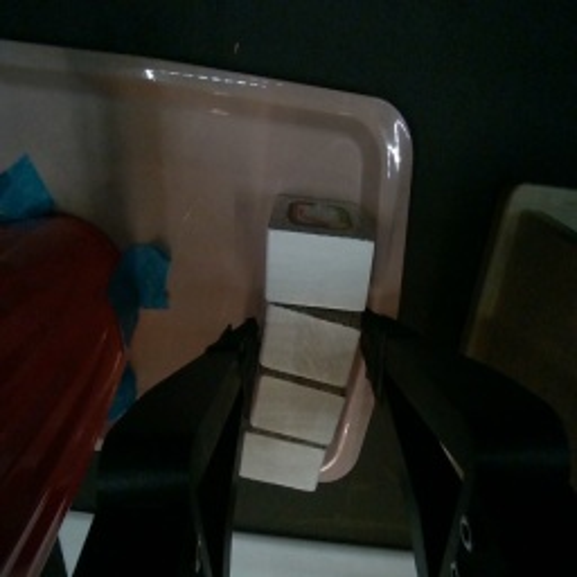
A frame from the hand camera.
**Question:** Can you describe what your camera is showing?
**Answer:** My gripper is reaching toward a row of pale blocks in a pinkish tray, with a shiny red object and bits of blue tape to the left.

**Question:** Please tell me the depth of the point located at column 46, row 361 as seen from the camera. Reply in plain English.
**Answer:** 104 mm or so.

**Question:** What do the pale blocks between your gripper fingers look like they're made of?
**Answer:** They look like they're made of wood.

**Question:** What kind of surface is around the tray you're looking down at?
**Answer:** It's a dark, nearly black surface in dim light.

